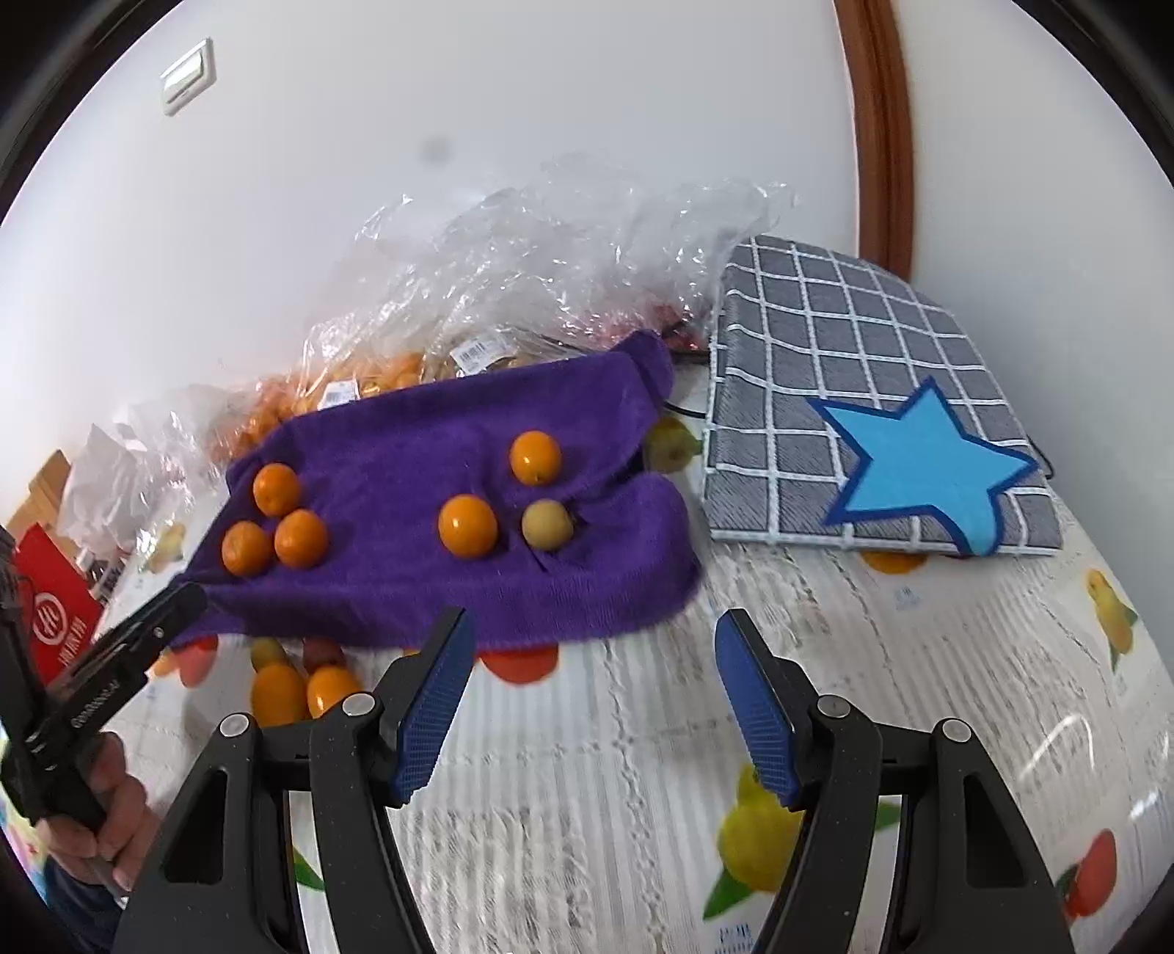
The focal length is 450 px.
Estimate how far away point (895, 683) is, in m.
0.156
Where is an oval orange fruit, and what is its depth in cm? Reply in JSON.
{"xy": [299, 541], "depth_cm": 24.6}
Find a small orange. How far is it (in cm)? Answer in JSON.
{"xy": [467, 525], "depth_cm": 23.0}
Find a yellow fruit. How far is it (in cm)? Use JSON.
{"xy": [548, 528], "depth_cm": 22.9}
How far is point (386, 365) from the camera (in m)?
0.397
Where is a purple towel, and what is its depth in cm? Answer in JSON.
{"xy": [376, 465], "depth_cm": 33.2}
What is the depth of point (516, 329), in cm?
37.1
